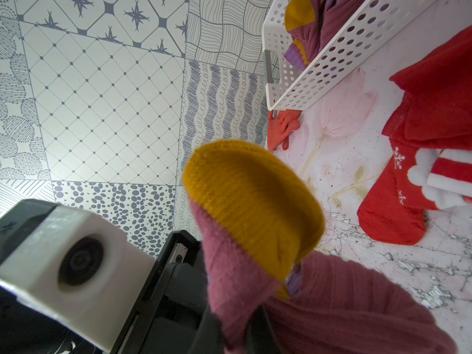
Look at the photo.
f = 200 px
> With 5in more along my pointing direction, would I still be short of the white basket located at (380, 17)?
yes
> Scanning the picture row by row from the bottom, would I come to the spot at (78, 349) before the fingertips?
Yes.
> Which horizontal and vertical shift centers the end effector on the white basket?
Translate 6.7in right and 5.3in up.
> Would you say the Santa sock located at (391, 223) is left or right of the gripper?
For the Santa sock located at (391, 223), it's right.
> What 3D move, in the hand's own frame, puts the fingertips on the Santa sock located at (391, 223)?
Move the gripper 7.9in right, 2.9in down and 5.3in forward.
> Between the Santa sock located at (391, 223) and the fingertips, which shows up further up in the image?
In the image, the Santa sock located at (391, 223) appears further up.
